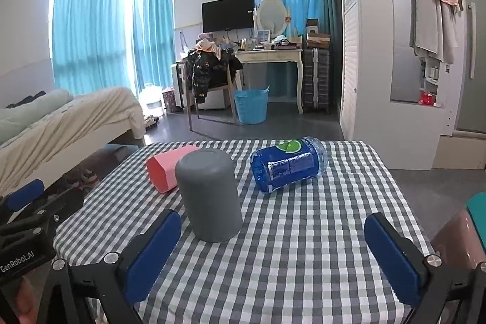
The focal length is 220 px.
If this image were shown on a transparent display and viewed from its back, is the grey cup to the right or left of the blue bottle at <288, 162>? right
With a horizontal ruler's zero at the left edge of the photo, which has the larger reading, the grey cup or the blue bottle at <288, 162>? the blue bottle
